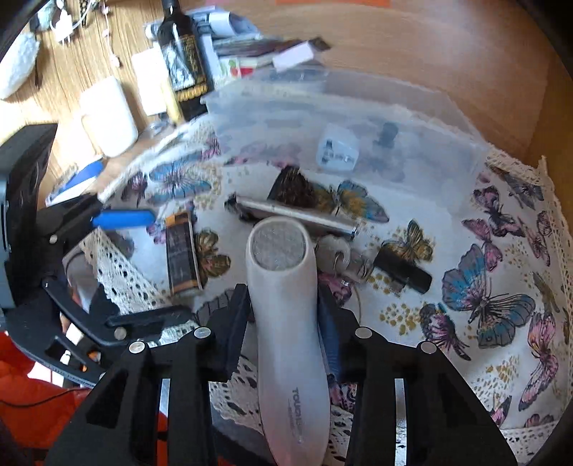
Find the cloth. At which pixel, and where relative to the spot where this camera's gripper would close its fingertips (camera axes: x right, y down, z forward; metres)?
(140, 254), offset (-0.119, -0.023, 0.030)

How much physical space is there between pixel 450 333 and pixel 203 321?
0.523ft

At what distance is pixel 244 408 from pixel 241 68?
1.412ft

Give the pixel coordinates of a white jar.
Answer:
[107,114]

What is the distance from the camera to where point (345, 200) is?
17.5 centimetres

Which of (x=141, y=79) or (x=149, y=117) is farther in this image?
(x=149, y=117)

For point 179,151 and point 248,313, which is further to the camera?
point 179,151

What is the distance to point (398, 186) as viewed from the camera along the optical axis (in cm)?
17.5

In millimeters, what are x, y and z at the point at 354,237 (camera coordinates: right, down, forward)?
(53, 0, 153)

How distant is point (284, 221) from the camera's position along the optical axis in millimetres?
123

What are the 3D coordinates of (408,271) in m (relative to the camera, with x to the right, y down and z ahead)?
(0.085, 0.022, 0.129)

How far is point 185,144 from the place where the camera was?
0.265 metres

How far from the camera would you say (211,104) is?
17.2 centimetres

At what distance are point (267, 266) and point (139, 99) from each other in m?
0.490

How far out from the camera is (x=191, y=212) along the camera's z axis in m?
0.185

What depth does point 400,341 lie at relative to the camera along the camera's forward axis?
0.106 m

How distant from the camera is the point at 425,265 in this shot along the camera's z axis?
134mm

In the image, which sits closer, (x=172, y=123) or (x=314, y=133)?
(x=314, y=133)
